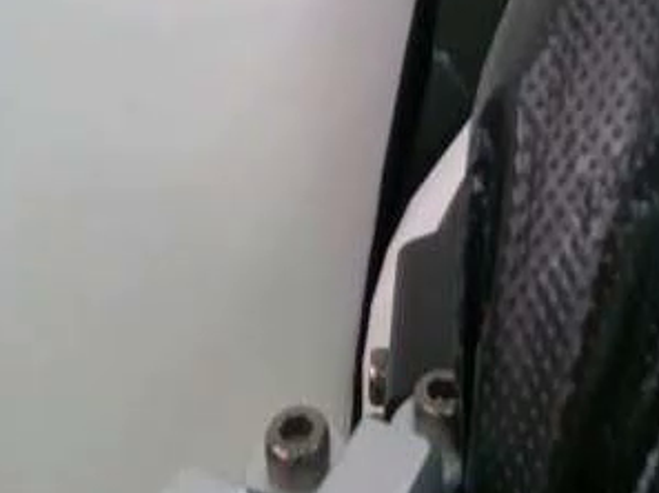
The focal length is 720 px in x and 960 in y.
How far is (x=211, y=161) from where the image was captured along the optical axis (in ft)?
1.21

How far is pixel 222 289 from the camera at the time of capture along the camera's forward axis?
0.40 metres

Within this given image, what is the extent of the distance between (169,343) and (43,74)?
121mm

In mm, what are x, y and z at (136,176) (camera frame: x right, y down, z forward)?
(-92, -26, 369)

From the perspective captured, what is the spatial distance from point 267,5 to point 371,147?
7.6 centimetres

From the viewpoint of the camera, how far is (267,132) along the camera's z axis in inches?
14.46

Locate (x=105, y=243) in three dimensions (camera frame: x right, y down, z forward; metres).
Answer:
(-0.110, -0.001, 0.380)

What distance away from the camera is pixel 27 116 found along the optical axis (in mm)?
355

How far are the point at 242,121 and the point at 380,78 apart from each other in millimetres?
70

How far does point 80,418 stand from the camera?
413 mm

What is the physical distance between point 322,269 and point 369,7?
0.361 feet

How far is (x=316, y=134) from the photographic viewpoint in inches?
14.58

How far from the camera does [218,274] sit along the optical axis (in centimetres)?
39.3

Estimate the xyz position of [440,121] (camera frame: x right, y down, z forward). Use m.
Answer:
(0.054, -0.044, 0.337)

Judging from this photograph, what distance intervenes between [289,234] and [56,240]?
0.372 ft

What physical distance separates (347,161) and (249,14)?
0.244 ft

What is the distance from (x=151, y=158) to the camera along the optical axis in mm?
367

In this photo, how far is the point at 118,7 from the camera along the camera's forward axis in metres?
0.34
